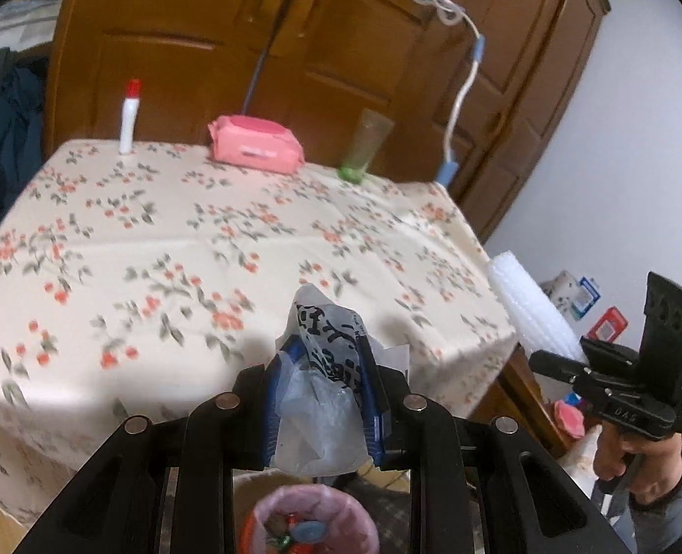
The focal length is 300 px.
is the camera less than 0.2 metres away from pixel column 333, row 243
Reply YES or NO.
NO.
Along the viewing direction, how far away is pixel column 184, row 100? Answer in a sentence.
In camera coordinates, pixel column 184, row 100 has a depth of 0.428 metres.
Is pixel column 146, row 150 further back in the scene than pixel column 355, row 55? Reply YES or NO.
NO.
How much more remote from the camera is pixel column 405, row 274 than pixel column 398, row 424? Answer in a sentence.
Along the optical axis, pixel column 405, row 274 is offset behind pixel column 398, row 424 by 0.366 metres.
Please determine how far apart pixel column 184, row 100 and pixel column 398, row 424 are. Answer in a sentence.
Pixel column 184, row 100 and pixel column 398, row 424 sit about 0.585 metres from each other.
